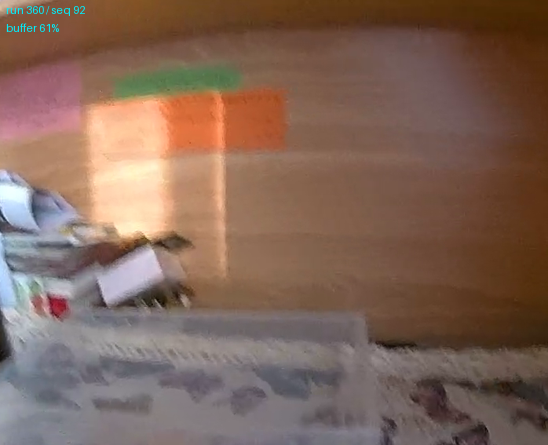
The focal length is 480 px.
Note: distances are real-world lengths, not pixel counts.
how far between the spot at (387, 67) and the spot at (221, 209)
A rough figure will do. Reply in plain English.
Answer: Going straight from the spot at (387, 67) to the spot at (221, 209) covers 226 mm.
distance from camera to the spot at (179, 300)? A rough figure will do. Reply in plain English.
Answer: Along the camera's viewing axis, the spot at (179, 300) is 489 mm out.
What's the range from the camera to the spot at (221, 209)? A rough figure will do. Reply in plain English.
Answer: The z-distance from the camera to the spot at (221, 209) is 518 mm.
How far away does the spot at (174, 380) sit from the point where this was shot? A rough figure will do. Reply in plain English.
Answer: The camera is separated from the spot at (174, 380) by 416 mm.
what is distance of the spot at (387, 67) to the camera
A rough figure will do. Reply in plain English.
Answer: Measured from the camera, the spot at (387, 67) is 456 mm away.
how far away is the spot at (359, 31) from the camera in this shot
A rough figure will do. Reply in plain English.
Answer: The depth of the spot at (359, 31) is 453 mm.
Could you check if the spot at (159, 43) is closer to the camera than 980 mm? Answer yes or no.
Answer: Yes.
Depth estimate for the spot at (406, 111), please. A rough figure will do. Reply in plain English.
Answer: The estimated depth of the spot at (406, 111) from the camera is 461 mm.
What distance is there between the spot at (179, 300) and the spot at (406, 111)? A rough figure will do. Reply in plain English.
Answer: The segment joining the spot at (179, 300) and the spot at (406, 111) has a length of 296 mm.
